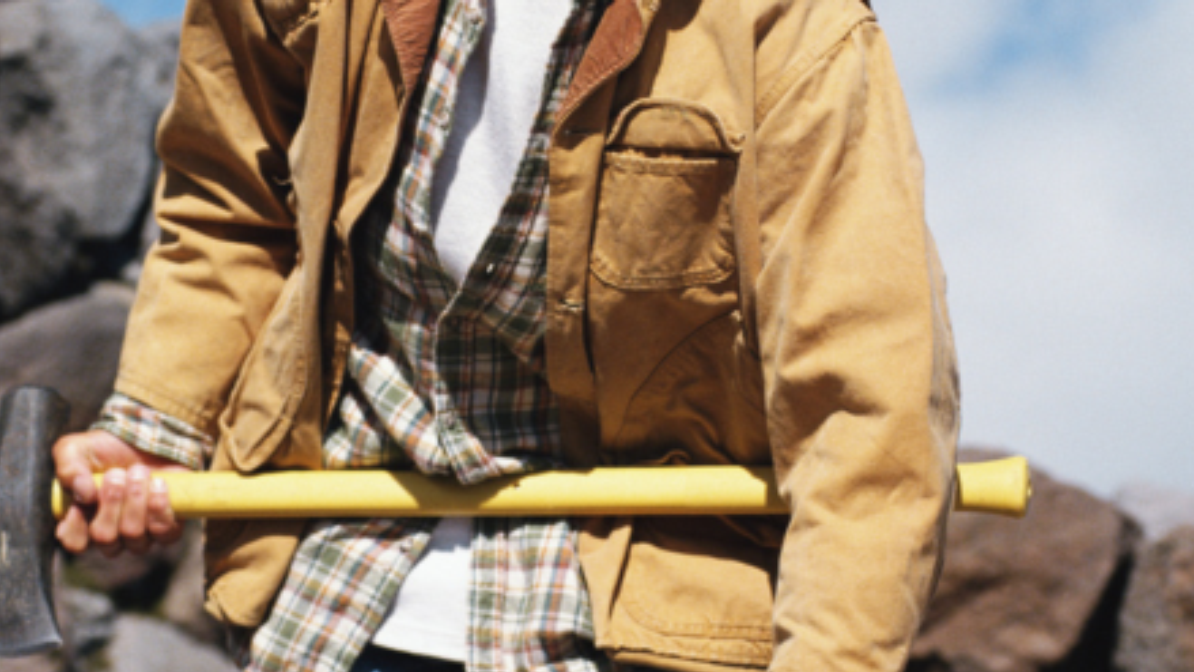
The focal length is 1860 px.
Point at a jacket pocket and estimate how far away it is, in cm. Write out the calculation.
Position in the image: (664, 197)
Edges: (654, 287), (681, 102)
Size in pixels = sqrt((681 - 654)^2 + (287 - 102)^2) = 187 px
True size ≈ 13.3 cm
Distance = focal length * true size / size in pixels = 1860 * 13.3 / 187 = 132.3 cm
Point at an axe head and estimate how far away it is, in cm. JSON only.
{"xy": [14, 537], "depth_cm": 150.4}
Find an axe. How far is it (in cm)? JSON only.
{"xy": [325, 493], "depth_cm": 145.8}
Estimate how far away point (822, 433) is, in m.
1.268
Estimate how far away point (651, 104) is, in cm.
131.9
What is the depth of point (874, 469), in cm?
124.5
